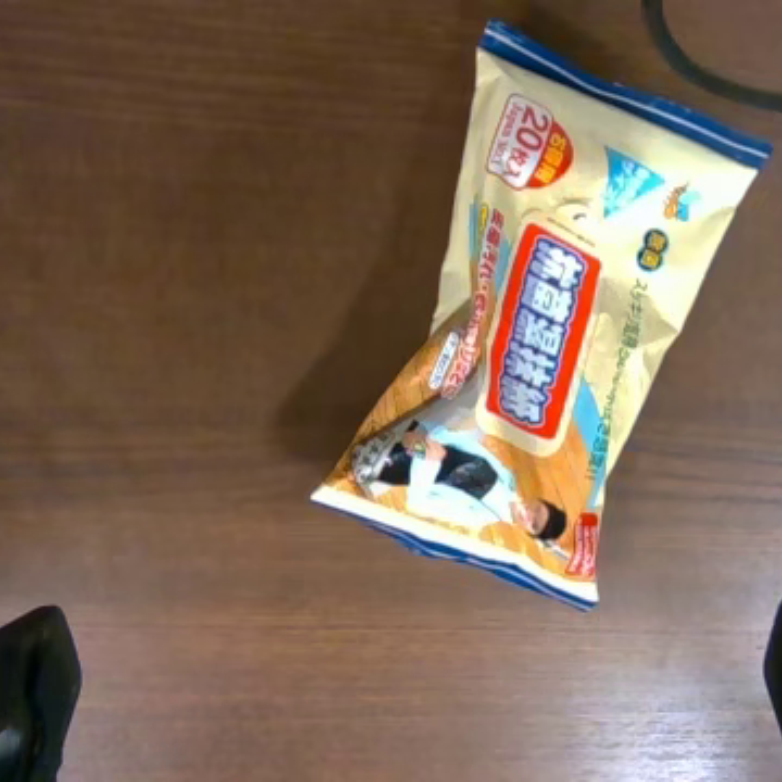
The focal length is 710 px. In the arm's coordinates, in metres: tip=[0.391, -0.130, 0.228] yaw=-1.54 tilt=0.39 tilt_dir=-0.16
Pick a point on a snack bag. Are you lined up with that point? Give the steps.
Snack bag: pixel (607, 177)
Going straight down, the gripper lands at: (388, 440)
Gap right in the picture ≈ 0.093 m
Gap up in the picture ≈ 0.112 m
Picture right, in the arm's axes = (cos(yaw), sin(yaw)) = (cos(-1.54), sin(-1.54)) = (0.031, -1.000)
Picture up, in the arm's axes = (-sin(yaw), cos(yaw)) = (1.000, 0.031)
Move = gap right × picture right + gap up × picture up = 0.093 × (0.031, -1.000) + 0.112 × (1.000, 0.031) = (0.115, -0.090) m
New position = tip + move = (0.391, -0.130) + (0.115, -0.090) = (0.506, -0.220) m
Length of the move = √(0.115² + (-0.090)²) = 0.146 m
Lined up (within 0.02 m)? 0.146 ≥ 0.02, so no
